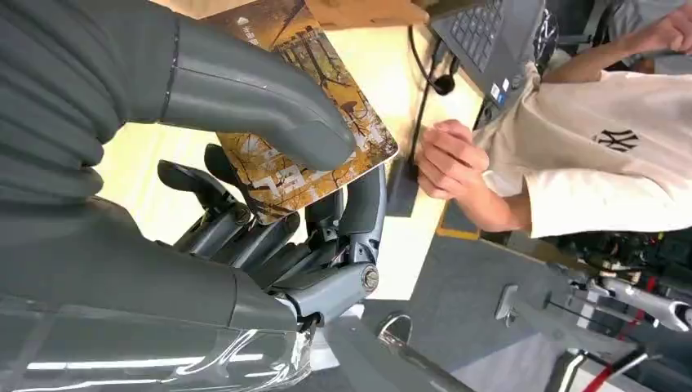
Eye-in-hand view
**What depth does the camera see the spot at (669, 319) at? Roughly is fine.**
Around 136 centimeters.

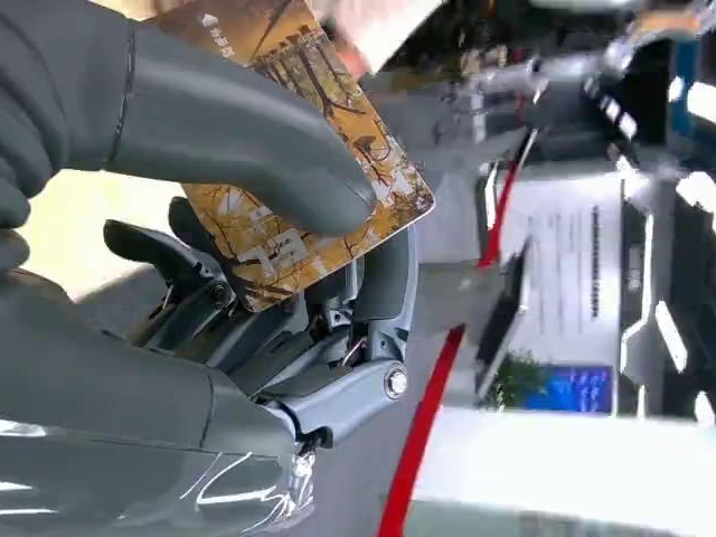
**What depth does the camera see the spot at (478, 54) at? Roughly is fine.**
Around 182 centimeters.

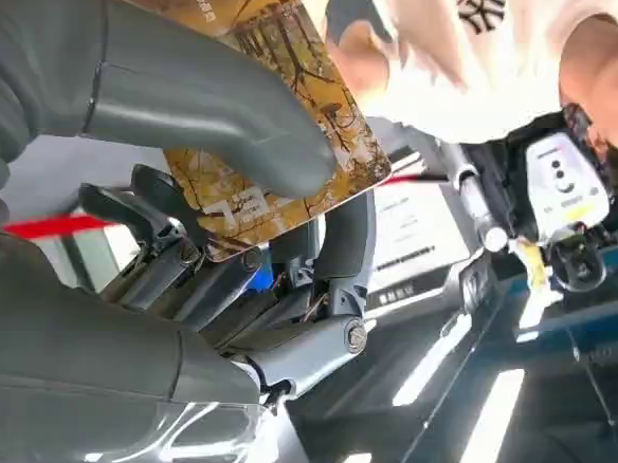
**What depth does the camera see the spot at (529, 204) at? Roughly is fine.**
Around 165 centimeters.

